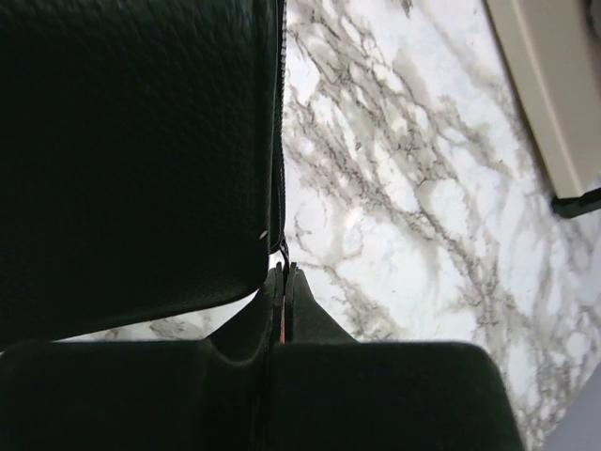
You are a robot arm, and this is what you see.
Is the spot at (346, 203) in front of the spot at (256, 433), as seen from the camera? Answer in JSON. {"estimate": false}
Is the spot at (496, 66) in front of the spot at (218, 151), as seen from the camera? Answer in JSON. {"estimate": false}
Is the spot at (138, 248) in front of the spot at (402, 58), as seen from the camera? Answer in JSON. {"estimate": true}
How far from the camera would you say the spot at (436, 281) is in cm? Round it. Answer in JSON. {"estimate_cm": 36}
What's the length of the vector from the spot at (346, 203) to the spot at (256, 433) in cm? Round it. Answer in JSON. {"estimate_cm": 24}
